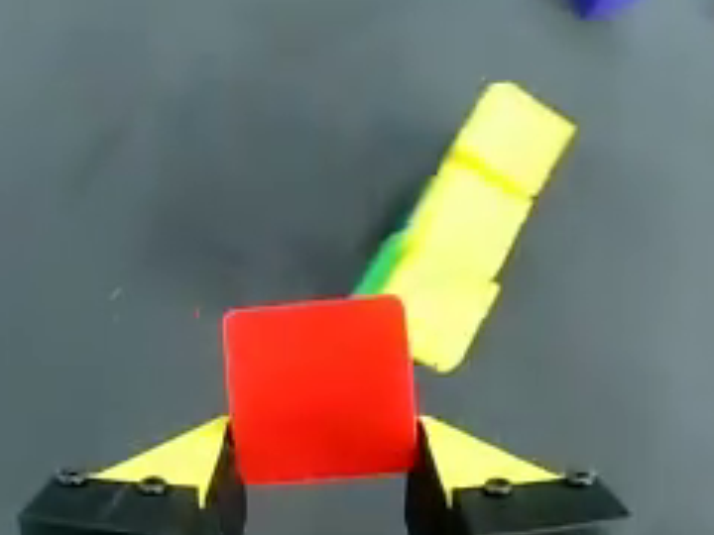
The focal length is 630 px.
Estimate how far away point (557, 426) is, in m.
0.267
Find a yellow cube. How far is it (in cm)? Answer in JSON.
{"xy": [516, 138], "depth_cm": 20.5}
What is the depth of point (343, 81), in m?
0.303
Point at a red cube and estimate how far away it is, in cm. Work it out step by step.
Position in the image: (316, 370)
Endpoints: (231, 398), (411, 383)
Size in pixels = √((411 - 231)² + (398 - 383)²) = 181 px
Real size ≈ 3.1 cm
Distance from the camera = focal length × real size / size in pixels = 630 × 3.1 / 181 = 10.8 cm
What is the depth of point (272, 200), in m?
0.290
